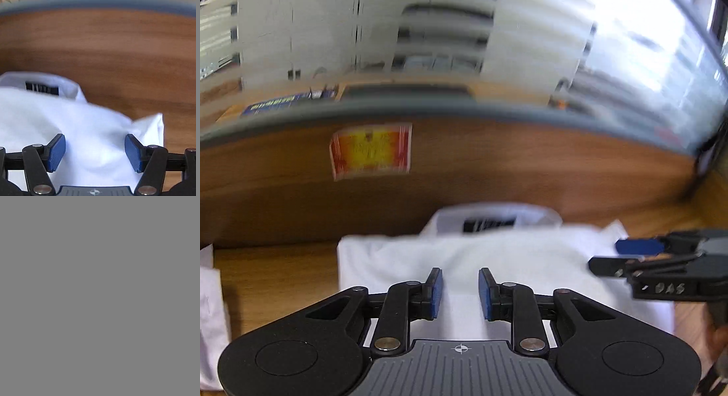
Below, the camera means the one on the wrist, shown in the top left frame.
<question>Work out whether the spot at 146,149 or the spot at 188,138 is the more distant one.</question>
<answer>The spot at 188,138</answer>
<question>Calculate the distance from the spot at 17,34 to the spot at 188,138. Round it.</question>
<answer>26 centimetres</answer>
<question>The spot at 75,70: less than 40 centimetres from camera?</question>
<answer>Yes</answer>
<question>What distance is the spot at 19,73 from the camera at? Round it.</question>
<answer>25 centimetres</answer>
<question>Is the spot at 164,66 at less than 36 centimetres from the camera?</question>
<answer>Yes</answer>
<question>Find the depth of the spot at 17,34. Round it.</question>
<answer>20 centimetres</answer>
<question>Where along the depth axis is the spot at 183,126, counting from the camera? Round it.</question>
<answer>22 centimetres</answer>
